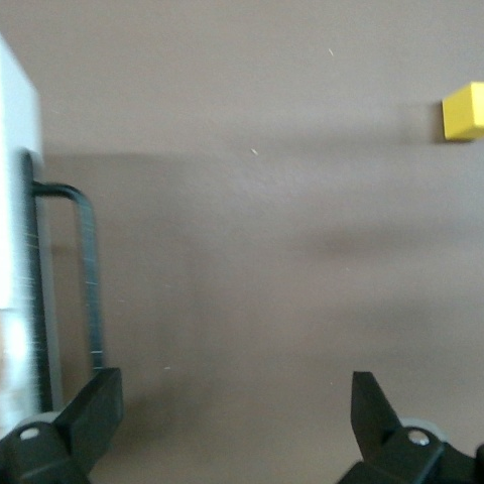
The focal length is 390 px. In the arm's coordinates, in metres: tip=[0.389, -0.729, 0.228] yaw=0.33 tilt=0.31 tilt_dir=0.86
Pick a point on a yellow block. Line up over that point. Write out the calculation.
Yellow block: at (475, 111)
Spot straight below the gripper: (190, 325)
Error right in the image ≈ 0.303 m
Error up in the image ≈ 0.222 m
Image right, in the arm's axes = (cos(yaw), sin(yaw)) = (cos(0.33), sin(0.33)) = (0.946, 0.324)
Image up, in the arm's axes = (-sin(yaw), cos(yaw)) = (-0.324, 0.946)
Move = error right × image right + error up × image up = 0.303 × (0.946, 0.324) + 0.222 × (-0.324, 0.946) = (0.215, 0.308) m
Target = tip + move = (0.389, -0.729) + (0.215, 0.308) = (0.604, -0.421) m
Distance to move = √(0.215² + 0.308²) = 0.376 m
Lined up to begin with (within 0.02 m)? 0.376 ≥ 0.02, so no
